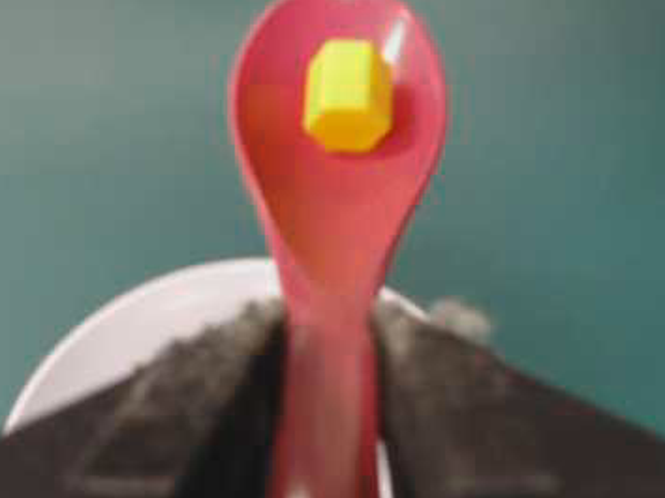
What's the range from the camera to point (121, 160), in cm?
Around 49.1 cm.
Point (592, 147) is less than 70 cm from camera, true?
yes
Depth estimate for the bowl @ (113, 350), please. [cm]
Looks like 38.1 cm.
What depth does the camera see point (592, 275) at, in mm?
About 463 mm from the camera.
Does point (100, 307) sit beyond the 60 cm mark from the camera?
no
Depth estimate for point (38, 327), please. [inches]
Close to 17.8 in.
